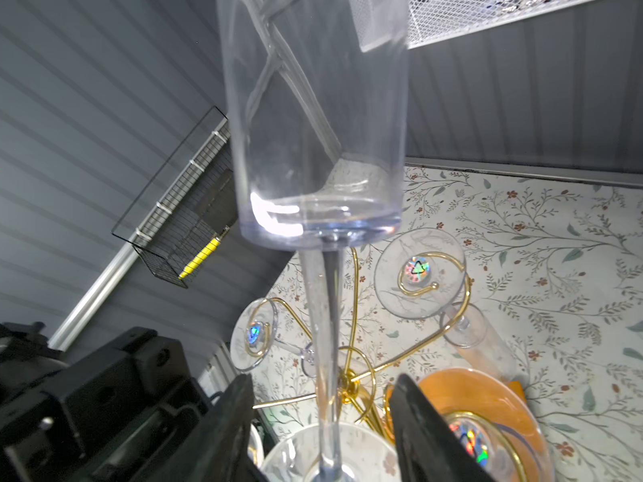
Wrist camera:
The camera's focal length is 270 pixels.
Point 8,198 lies at roughly 511 millimeters from the camera.
Point 493,247 lies at roughly 516 millimeters from the camera.
Point 529,53 lies at roughly 404 millimeters from the camera.
Point 424,264 lies at roughly 204 millimeters from the camera.
Point 618,48 lies at roughly 343 millimeters from the camera.
Point 119,244 lies at roughly 634 millimeters from the camera.
